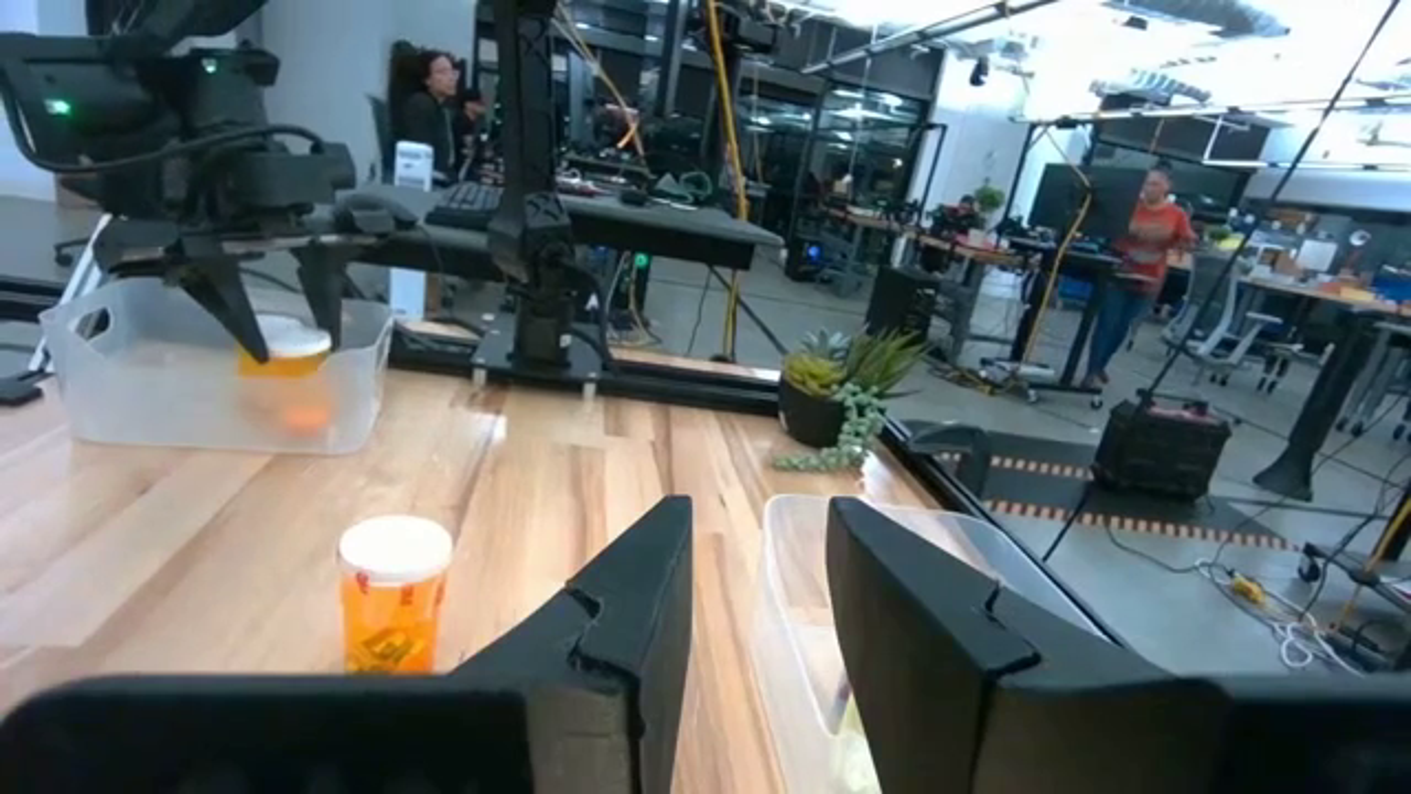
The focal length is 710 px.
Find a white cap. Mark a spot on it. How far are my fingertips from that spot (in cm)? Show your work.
Where the fingertips would meet: at (770, 520), depth ≈ 10.9 cm
White cap: at (393, 548), depth ≈ 31.0 cm
Forward = object depth − fingertip depth = 31.0 − 10.9 = 20.1 cm
Right of the fingertips ≈ -14.5 cm
Down from the fingertips ≈ 4.7 cm
Straight-line distance = √(forward² + right² + down²) = √(20.1² + (-14.5)² + 4.7²) = 25.2 cm
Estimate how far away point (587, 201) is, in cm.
108.4
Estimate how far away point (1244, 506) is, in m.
3.288
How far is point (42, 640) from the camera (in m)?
0.289
